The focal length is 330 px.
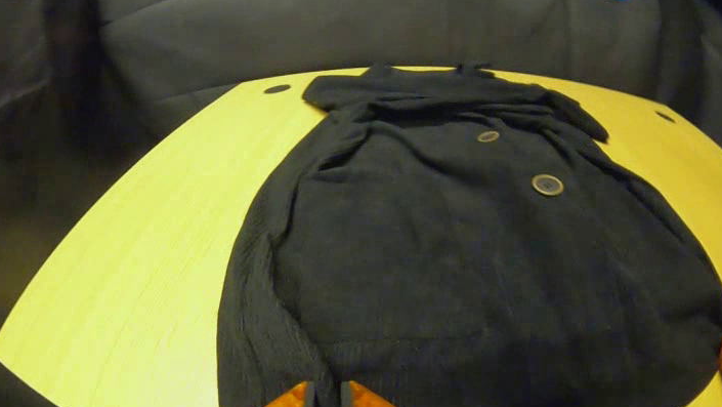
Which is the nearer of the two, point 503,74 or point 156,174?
point 156,174

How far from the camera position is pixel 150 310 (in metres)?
0.162

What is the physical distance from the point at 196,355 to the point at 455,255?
0.510 ft

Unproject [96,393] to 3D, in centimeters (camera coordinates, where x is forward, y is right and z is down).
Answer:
(10.8, -15.3, 11.7)

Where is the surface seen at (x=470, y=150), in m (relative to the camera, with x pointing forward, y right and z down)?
(0.254, 0.090, -0.052)

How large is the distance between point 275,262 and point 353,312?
62 mm

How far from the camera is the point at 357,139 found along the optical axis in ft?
0.969

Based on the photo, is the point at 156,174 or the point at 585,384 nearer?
the point at 585,384

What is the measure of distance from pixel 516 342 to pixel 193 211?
0.836 ft

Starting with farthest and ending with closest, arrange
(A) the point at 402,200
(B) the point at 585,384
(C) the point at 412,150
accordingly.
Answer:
1. (C) the point at 412,150
2. (A) the point at 402,200
3. (B) the point at 585,384

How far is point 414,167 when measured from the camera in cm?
25.4

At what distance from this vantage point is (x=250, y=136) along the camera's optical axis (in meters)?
0.366

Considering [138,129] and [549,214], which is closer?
[549,214]

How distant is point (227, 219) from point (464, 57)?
0.661 meters

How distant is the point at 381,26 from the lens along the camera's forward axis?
0.612 meters

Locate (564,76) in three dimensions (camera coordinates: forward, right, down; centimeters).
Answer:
(62.7, 50.2, -37.8)

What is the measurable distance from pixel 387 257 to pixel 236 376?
10.8 centimetres

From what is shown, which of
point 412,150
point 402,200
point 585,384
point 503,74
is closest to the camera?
point 585,384

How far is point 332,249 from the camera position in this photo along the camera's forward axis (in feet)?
0.622

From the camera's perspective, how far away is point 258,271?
0.171 metres

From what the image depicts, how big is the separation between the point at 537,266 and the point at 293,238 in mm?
147

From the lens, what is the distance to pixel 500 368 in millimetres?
114

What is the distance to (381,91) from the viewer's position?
0.367 m
